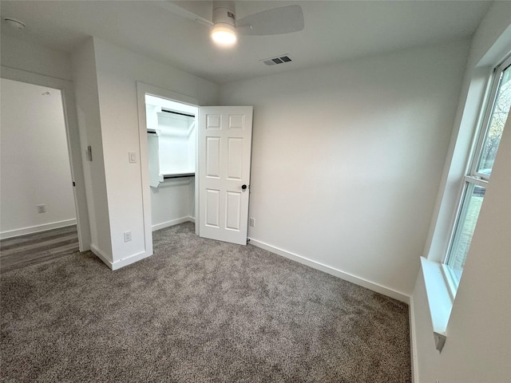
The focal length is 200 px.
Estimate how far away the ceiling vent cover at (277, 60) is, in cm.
215.6
